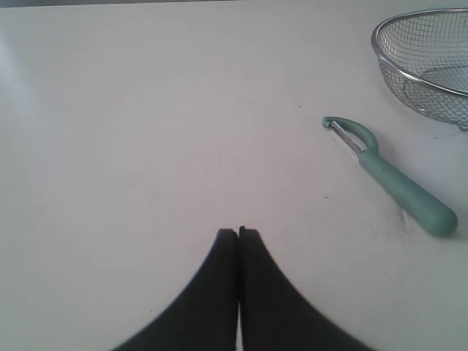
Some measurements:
Is the fingertip distance to the peeler seen at (433,215) shorter than 85 mm?
Answer:
No
